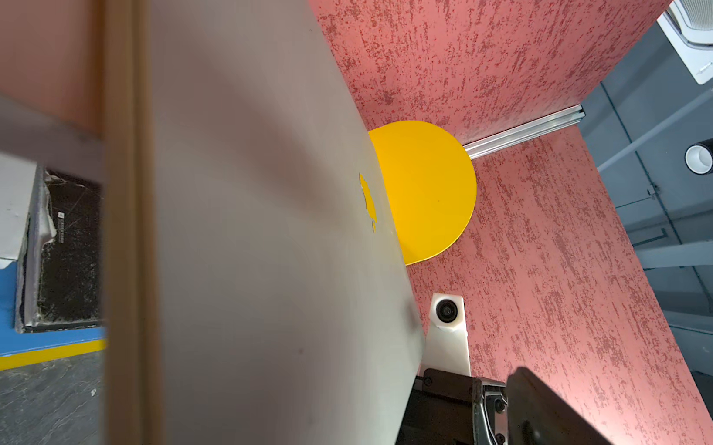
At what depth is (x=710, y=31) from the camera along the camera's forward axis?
4.367 feet

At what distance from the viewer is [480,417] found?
0.635 feet

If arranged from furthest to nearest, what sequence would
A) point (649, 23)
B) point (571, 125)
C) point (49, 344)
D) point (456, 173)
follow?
point (571, 125) > point (649, 23) > point (456, 173) > point (49, 344)

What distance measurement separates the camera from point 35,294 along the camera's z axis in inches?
9.23

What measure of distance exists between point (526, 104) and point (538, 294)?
0.438 m

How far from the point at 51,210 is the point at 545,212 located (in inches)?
35.31

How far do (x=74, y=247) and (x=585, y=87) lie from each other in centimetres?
90.3

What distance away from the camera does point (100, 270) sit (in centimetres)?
28.0

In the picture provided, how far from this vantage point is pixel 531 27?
16.42 inches

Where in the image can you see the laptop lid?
(252, 228)

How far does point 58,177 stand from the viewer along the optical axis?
270 millimetres

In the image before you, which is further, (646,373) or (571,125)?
(571,125)

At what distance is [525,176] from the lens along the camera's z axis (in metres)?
0.773

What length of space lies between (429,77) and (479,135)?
1.167 ft

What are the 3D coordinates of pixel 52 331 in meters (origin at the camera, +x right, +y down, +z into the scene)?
(-0.243, 0.082, 0.252)

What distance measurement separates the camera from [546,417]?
7.2 centimetres

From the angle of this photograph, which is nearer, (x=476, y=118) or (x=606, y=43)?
(x=606, y=43)

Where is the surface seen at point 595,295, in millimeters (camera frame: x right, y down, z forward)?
(586, 167, 689)
